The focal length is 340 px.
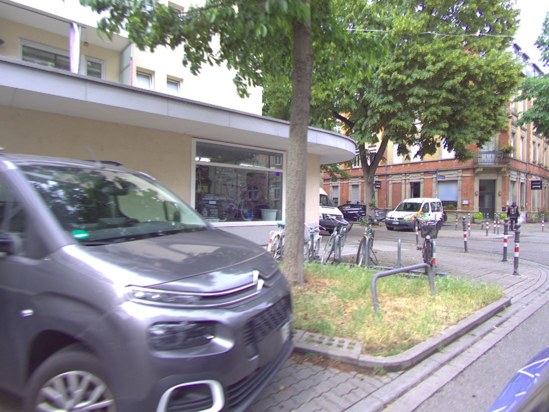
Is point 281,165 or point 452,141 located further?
point 452,141

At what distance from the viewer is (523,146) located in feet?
97.2

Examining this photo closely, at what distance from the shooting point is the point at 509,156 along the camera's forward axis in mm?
26834

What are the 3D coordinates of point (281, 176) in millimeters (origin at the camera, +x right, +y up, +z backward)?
(204, 920, -11262)

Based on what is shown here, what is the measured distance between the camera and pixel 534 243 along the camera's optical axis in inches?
512

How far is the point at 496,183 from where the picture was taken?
27.7 meters

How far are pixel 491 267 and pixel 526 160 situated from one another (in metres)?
28.2

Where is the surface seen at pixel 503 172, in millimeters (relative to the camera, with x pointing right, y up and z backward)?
(17427, 2448, -27184)

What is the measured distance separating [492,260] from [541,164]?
31659 millimetres

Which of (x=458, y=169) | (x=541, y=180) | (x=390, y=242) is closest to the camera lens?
(x=390, y=242)

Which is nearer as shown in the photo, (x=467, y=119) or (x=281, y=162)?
(x=281, y=162)

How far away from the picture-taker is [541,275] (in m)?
7.26

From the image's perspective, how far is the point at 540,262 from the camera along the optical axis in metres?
8.97

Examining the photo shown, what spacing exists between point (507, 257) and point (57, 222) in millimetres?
10849

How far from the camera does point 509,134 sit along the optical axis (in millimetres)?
27321

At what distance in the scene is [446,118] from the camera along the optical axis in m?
18.0

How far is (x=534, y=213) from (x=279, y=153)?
100 ft

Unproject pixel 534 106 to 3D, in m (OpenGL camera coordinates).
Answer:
(16.27, 5.99, -22.34)

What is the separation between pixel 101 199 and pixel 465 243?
43.0 feet

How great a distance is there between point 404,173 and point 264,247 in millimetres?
29329

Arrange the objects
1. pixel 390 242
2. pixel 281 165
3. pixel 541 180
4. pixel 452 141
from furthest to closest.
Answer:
pixel 541 180 > pixel 452 141 > pixel 390 242 > pixel 281 165

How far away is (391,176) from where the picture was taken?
33.8 m

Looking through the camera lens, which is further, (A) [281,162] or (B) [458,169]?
(B) [458,169]
